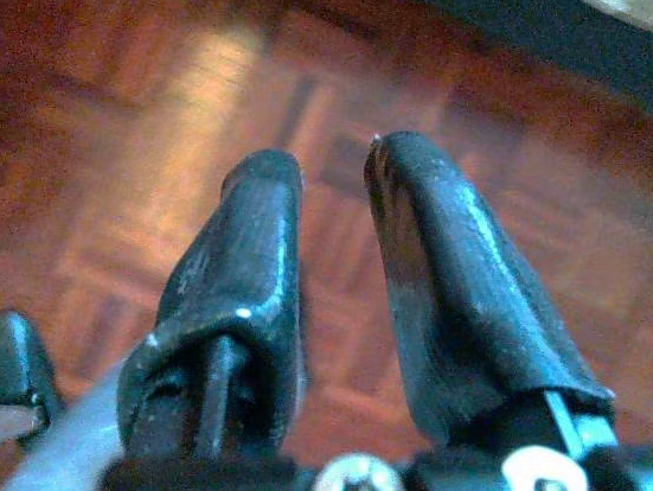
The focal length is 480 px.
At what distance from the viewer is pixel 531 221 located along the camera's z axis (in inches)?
27.77

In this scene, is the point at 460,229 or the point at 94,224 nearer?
the point at 460,229

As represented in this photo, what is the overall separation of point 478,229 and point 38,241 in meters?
0.696

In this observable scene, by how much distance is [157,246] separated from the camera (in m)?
0.642

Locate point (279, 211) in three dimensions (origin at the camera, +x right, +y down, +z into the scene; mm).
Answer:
(-7, -5, 67)

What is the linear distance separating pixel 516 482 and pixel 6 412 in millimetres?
653

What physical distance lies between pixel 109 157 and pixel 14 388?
31.7 cm

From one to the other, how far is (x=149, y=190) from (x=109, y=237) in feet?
0.275

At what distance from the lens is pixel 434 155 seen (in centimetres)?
7.7

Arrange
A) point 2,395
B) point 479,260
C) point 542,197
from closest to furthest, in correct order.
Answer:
point 479,260 → point 2,395 → point 542,197

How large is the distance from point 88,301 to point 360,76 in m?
0.480

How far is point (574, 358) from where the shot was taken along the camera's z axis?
0.215ft

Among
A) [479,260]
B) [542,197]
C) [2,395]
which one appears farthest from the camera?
[542,197]

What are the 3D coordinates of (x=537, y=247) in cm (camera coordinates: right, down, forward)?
(31.9, 0.2, 71.3)

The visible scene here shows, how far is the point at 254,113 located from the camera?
0.632 meters

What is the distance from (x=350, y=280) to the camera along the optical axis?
667mm

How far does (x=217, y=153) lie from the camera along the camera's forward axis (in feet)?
2.083

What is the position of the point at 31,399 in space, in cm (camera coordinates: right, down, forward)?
(-37.3, 19.4, 60.3)

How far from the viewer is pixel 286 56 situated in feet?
2.052

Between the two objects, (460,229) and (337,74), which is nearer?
(460,229)

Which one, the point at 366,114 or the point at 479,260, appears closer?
the point at 479,260

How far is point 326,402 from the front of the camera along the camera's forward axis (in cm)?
68.7

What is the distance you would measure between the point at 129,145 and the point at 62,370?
0.322m
